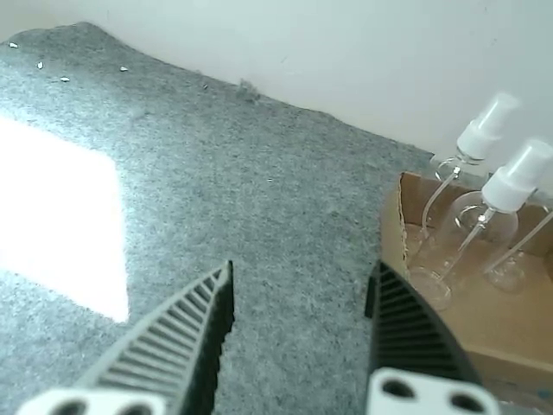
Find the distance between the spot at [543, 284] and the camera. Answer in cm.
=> 34.2 centimeters
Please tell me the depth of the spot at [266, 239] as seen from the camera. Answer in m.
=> 0.331 meters
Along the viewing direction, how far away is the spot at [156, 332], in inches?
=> 3.6 inches
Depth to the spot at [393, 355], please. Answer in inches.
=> 3.4 inches
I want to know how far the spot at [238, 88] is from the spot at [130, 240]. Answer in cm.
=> 26.5 centimeters
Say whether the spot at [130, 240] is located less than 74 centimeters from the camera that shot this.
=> Yes
